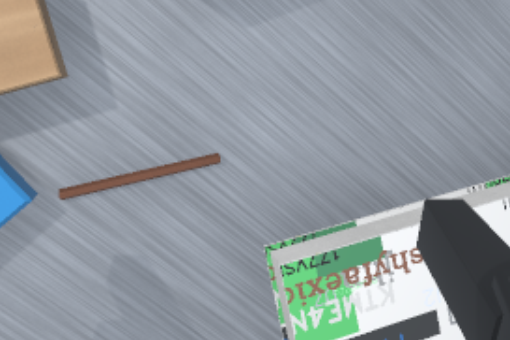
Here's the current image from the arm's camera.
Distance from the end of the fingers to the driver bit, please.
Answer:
5.9 cm
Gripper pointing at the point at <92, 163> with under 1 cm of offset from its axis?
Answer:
no
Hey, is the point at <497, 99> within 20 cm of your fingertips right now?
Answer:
yes
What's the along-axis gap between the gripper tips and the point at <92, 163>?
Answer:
5.4 cm
